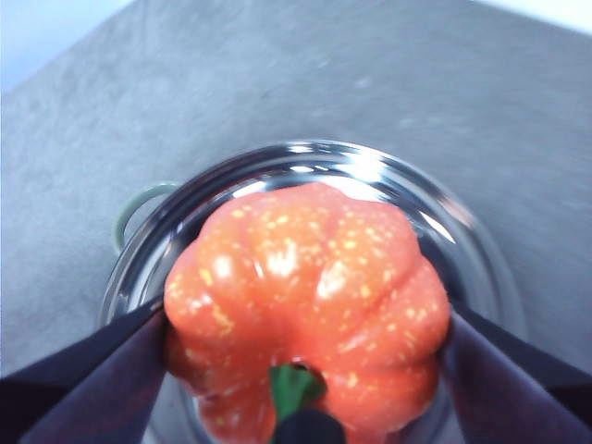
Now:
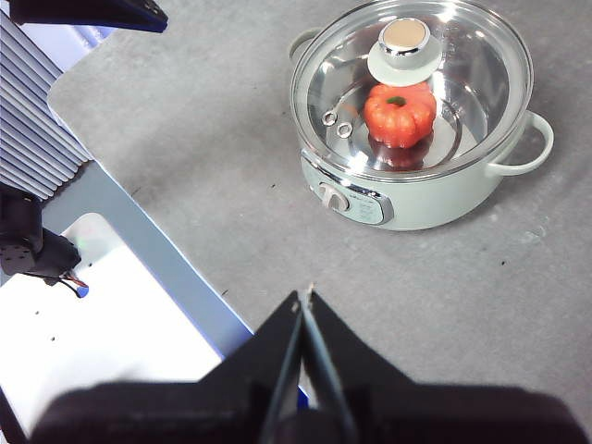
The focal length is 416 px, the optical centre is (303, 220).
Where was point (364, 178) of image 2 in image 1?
out of view
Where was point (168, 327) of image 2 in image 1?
out of view
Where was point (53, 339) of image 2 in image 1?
out of view
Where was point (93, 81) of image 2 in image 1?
out of view
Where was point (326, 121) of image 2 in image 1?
hidden
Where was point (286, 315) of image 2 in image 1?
on the gripper
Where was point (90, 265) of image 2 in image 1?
out of view
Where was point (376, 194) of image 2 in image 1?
out of view
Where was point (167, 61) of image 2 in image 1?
out of view
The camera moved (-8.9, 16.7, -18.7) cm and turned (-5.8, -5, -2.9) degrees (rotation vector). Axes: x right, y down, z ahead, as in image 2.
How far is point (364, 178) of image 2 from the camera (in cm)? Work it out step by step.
In image 1: out of view, so can't triangulate
Depth: about 39.6 cm
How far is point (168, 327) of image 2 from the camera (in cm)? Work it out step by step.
In image 1: out of view, so can't triangulate
Depth: about 51.6 cm
